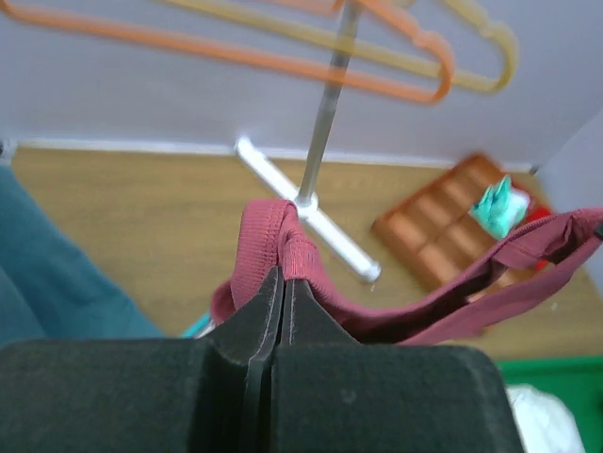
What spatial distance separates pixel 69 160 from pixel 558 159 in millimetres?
1060

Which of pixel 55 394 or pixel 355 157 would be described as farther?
pixel 355 157

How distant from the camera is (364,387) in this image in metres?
0.031

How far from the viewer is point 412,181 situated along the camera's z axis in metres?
0.799

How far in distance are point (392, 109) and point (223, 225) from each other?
391 millimetres

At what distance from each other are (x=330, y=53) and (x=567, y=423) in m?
0.694

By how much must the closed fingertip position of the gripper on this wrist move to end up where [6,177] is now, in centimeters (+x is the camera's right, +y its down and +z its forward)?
(-27.3, -6.8, 19.3)

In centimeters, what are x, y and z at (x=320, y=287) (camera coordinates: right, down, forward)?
(0.6, 2.1, 14.1)

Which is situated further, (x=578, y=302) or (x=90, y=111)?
(x=578, y=302)

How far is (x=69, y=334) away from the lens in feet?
1.498

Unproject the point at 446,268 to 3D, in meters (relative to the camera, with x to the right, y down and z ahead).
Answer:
(0.265, 0.070, 0.687)

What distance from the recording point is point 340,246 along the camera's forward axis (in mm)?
648

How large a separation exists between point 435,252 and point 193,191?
468 mm

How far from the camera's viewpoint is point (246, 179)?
2.337 feet

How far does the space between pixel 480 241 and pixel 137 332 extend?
0.616 metres

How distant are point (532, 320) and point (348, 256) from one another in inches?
14.34

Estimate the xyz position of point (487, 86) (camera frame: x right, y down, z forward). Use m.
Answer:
(0.207, -0.163, 0.412)

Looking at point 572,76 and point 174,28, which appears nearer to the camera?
point 174,28

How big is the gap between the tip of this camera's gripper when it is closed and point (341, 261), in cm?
51.3

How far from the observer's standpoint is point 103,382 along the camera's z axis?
1.24 inches

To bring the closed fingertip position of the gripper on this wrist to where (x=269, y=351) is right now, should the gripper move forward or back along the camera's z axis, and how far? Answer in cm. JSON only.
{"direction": "back", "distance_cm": 7.8}

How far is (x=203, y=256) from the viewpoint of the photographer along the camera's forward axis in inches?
24.01

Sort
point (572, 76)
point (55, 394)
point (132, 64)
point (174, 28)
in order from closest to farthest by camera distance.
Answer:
point (55, 394), point (174, 28), point (132, 64), point (572, 76)

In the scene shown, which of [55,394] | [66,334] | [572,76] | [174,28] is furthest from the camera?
[572,76]

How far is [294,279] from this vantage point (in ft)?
0.420

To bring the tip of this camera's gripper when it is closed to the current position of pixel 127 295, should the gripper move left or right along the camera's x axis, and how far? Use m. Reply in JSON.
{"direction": "left", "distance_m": 0.236}

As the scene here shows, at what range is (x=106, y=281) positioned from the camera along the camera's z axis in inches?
19.15
